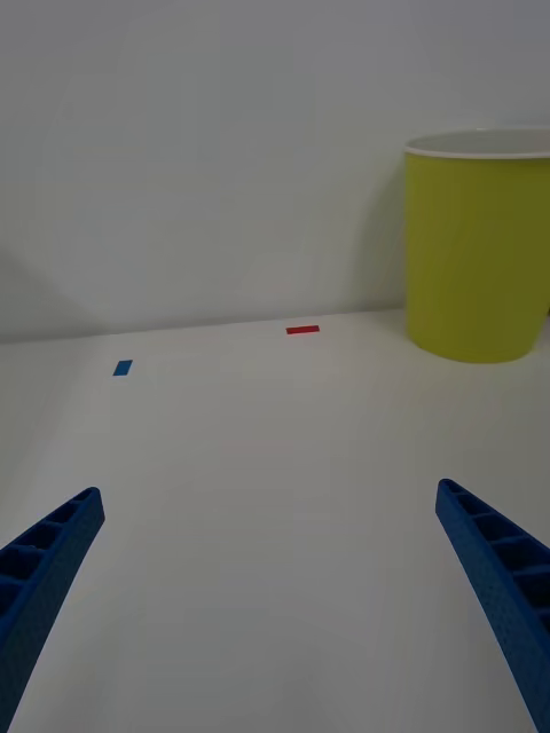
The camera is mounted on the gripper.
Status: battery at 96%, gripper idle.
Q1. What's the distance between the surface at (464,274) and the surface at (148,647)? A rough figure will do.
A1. roughly 43 centimetres

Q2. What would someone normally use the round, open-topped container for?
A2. Holding things

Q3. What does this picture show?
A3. It shows a gripper's view of a mostly empty white surface with a yellow-green container off to the right.

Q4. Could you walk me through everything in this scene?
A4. A yellow-green, cup-shaped container with a white rim stands on a plain white surface at the right, near a pale wall. A small blue mark and a small red mark lie on the surface towards the back. Two blue ribbed gripper fingers reach in from the lower left and lower right.

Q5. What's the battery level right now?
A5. The battery is at 96%.

